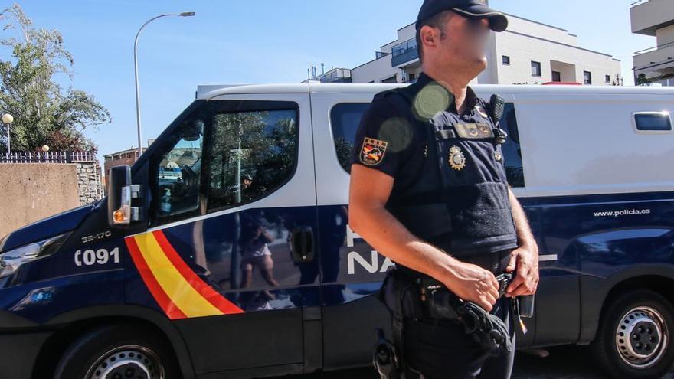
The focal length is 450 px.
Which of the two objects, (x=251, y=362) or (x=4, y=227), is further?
(x=4, y=227)

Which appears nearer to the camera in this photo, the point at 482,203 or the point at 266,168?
the point at 482,203

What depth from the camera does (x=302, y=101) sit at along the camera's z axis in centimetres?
306

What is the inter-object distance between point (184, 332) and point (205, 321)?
142 mm

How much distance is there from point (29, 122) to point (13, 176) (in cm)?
2727

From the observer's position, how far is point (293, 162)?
9.89ft

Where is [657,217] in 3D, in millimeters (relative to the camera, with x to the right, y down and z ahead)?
(2460, 212, 3488)

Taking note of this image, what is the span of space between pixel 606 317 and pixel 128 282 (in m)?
3.46

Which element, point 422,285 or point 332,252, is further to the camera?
point 332,252

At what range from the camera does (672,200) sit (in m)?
3.52

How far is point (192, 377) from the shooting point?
2834 millimetres

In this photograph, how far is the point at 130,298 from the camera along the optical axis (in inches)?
108

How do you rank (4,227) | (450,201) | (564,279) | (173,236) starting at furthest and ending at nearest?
(4,227)
(564,279)
(173,236)
(450,201)

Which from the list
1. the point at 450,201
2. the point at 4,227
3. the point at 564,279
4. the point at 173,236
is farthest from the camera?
the point at 4,227

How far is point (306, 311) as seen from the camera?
294 centimetres

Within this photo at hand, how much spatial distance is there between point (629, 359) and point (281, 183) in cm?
302

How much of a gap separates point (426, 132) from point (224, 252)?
178cm

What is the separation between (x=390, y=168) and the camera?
146 centimetres

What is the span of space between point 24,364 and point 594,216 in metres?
3.90

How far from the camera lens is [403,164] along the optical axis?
59.3 inches

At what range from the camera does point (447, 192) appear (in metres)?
1.49

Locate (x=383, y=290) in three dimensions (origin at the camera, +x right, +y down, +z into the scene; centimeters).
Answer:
(18, 39, 175)

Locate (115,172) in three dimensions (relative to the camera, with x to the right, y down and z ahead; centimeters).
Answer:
(-128, -10, 262)
